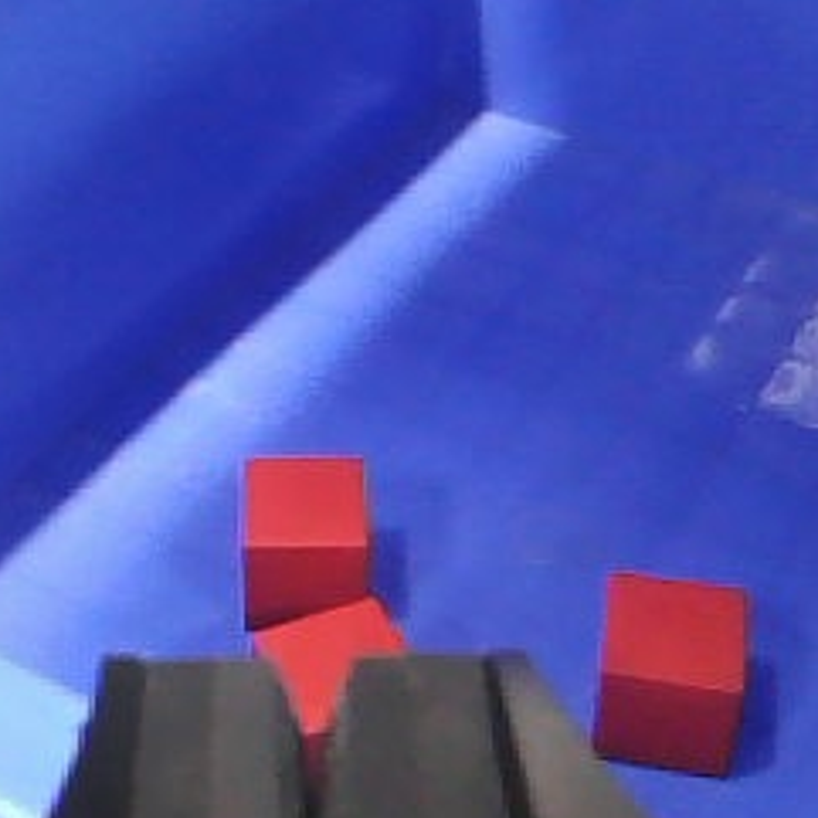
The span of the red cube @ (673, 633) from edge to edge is 3.6 cm.
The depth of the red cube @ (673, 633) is 42.8 cm.
